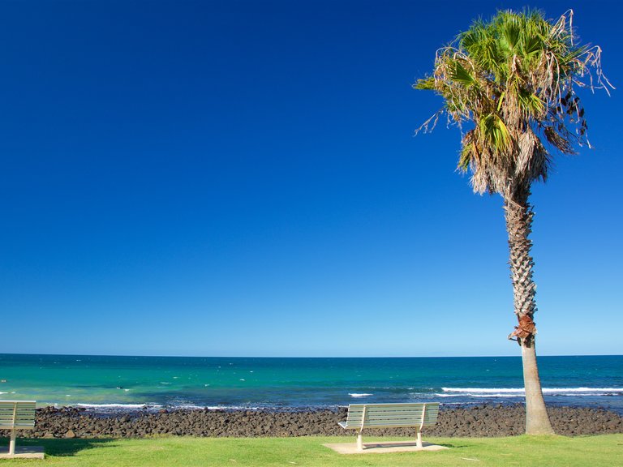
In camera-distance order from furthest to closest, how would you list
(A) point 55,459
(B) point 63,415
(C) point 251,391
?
1. (C) point 251,391
2. (B) point 63,415
3. (A) point 55,459

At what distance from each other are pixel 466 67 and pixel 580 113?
2912 millimetres

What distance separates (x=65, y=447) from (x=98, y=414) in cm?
1579

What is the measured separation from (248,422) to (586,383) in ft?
143

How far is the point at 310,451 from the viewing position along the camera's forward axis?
10.2m

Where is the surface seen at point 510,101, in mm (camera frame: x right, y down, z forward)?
(4714, -3138, 12402)

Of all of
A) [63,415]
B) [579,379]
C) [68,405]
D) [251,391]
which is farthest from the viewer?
[579,379]

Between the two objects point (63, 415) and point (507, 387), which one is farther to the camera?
point (507, 387)

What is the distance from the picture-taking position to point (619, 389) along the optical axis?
4319 centimetres

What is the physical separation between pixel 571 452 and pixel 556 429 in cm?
1124

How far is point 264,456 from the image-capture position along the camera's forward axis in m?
9.47

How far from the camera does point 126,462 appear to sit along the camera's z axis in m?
8.43

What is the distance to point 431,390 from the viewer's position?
144 feet

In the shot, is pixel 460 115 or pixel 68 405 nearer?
pixel 460 115

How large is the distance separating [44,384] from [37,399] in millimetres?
12920

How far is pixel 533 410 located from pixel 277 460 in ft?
22.2

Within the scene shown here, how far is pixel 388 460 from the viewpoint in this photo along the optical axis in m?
9.21

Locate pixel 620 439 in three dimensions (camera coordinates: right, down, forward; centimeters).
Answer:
(725, 485, 1247)

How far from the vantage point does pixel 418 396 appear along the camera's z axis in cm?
3823

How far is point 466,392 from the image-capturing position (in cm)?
4224

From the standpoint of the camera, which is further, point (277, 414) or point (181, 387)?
point (181, 387)

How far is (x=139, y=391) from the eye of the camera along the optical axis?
39.6 metres

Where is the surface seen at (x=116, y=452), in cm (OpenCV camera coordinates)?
(-374, 420, 937)
